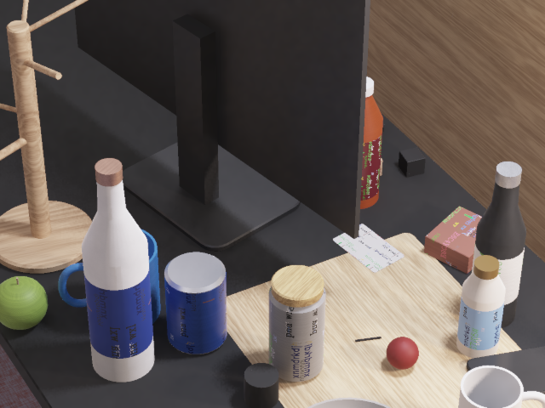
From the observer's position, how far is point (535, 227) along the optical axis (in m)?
2.36

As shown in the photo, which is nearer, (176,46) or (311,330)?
(311,330)

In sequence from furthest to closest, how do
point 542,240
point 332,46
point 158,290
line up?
point 542,240, point 158,290, point 332,46

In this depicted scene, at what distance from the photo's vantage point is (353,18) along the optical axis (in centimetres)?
180.3

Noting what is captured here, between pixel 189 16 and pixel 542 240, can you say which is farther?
pixel 542 240

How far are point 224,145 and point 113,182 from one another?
0.38 metres

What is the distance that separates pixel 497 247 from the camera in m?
1.93

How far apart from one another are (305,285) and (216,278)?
0.12 metres

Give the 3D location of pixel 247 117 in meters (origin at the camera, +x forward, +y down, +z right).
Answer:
(2.060, -0.111, -0.032)

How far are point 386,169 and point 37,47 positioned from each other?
61.0cm

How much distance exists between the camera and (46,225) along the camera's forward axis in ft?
6.93

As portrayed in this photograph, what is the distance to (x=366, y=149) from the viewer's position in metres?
2.13

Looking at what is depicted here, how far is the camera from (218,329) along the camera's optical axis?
6.427 ft

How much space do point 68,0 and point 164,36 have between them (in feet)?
1.73

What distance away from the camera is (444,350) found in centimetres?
198.2

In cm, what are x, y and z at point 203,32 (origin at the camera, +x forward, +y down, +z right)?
(202.6, -21.7, -8.6)

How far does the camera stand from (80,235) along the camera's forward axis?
2.13 metres
